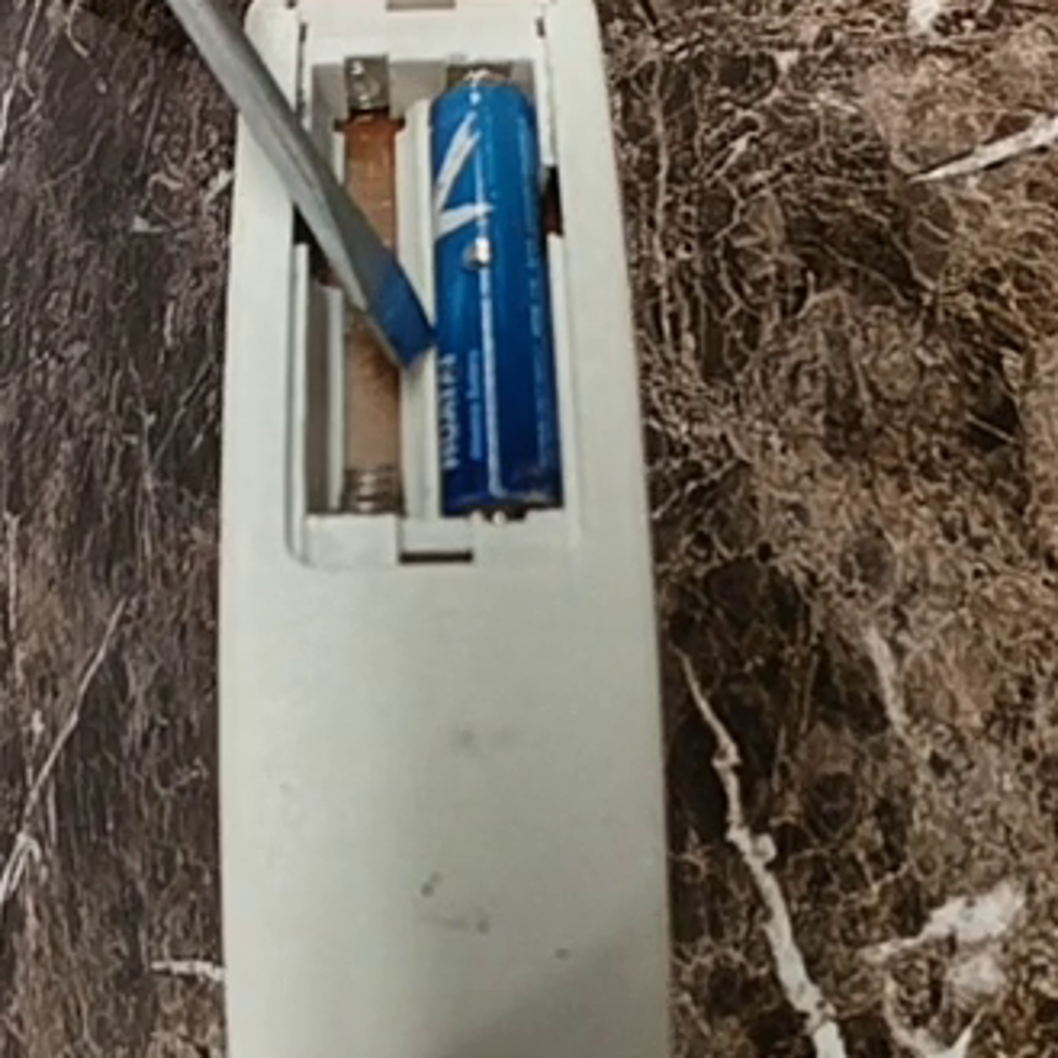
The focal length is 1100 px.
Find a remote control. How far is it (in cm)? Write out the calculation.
Pixel: (445, 873)
Edges: (218, 645), (654, 607)
Size in pixels = √((654 - 218)² + (645 - 607)²) = 438 px
Real size ≈ 3.5 cm
Distance from the camera = focal length × real size / size in pixels = 1100 × 3.5 / 438 = 8.8 cm
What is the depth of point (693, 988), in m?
0.181
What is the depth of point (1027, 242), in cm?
15.9
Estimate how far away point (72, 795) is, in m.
0.327
